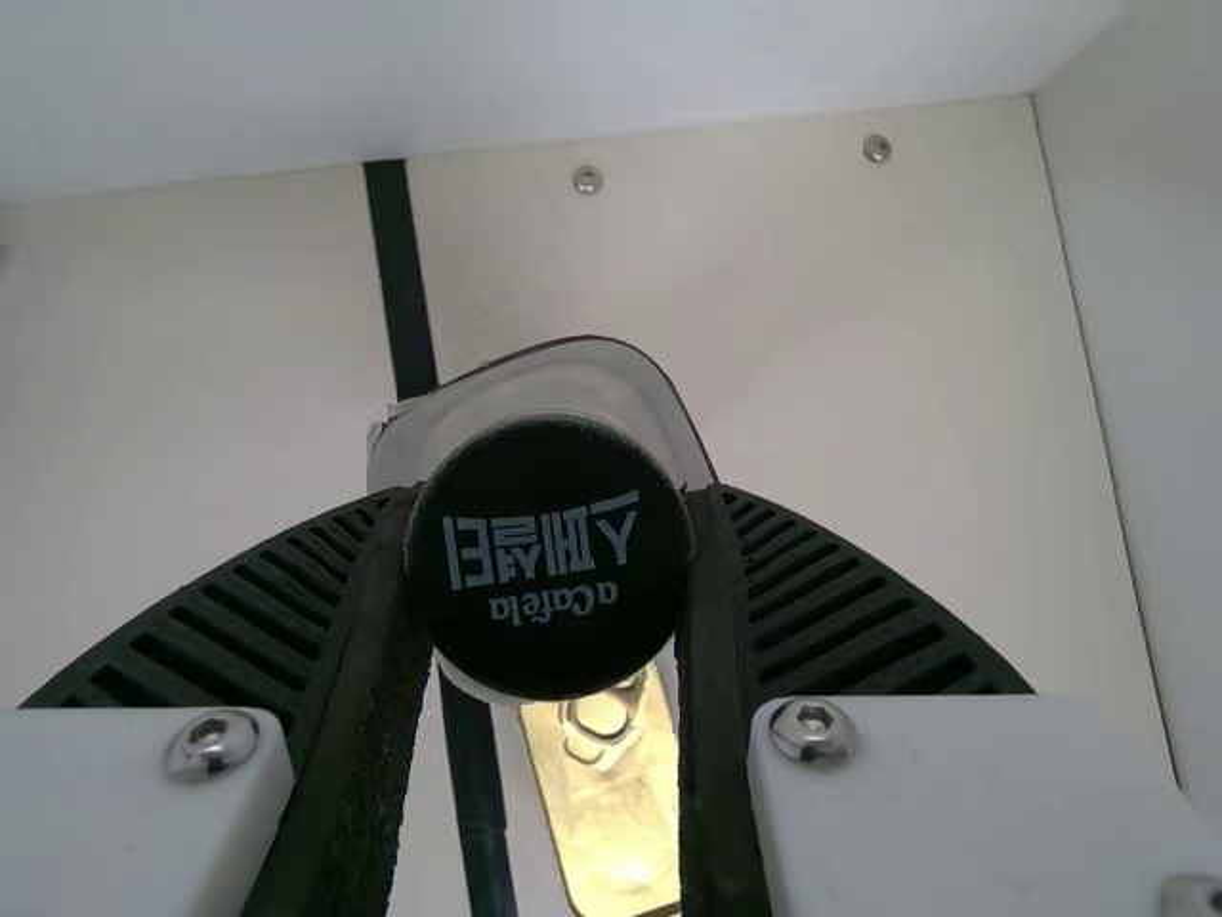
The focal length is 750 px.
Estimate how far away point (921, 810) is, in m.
0.06
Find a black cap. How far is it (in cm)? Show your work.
Position in the image: (548, 533)
Opposite edges: (428, 628), (672, 486)
Apparent size = √((672 - 428)² + (628 - 486)²) = 282 px
Physical size ≈ 3.6 cm
Distance from the camera = focal length × physical size / apparent size = 750 × 3.6 / 282 = 9.6 cm
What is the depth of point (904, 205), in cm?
35.7
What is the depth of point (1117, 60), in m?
0.32
